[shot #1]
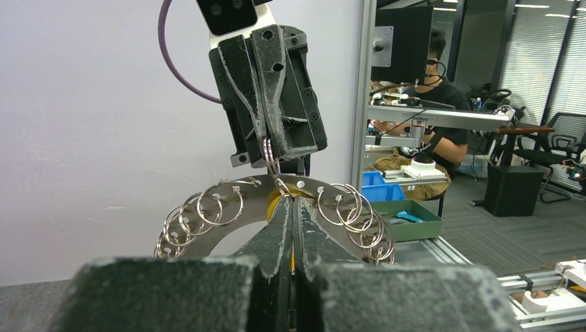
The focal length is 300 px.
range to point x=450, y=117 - 877 mm
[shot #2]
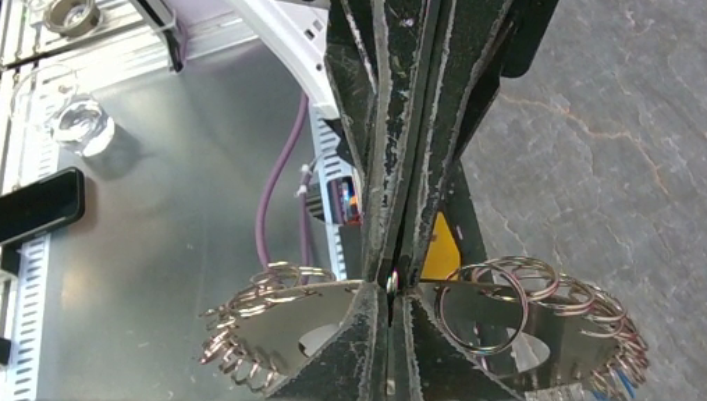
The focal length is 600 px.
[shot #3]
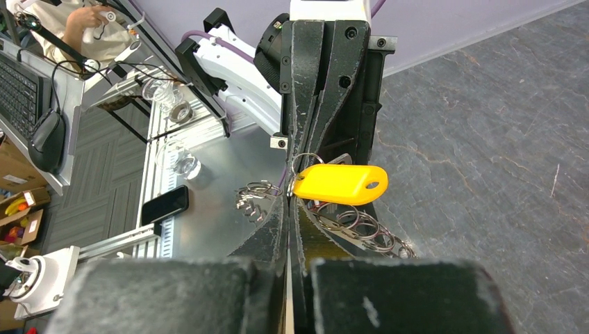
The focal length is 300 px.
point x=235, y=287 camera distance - 33 mm
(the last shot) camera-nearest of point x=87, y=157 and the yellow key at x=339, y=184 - the yellow key at x=339, y=184
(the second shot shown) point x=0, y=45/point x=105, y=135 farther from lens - point x=0, y=45
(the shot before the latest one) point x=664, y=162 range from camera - 569 mm
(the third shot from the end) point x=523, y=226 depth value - 2507 mm
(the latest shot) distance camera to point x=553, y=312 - 442 mm
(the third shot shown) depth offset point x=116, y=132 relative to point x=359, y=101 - 2320 mm
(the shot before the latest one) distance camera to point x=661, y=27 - 640 mm
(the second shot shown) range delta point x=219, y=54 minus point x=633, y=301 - 287 mm
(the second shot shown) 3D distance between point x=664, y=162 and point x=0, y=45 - 935 mm
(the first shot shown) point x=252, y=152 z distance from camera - 232 mm
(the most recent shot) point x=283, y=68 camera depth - 217 mm
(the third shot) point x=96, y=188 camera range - 2264 mm
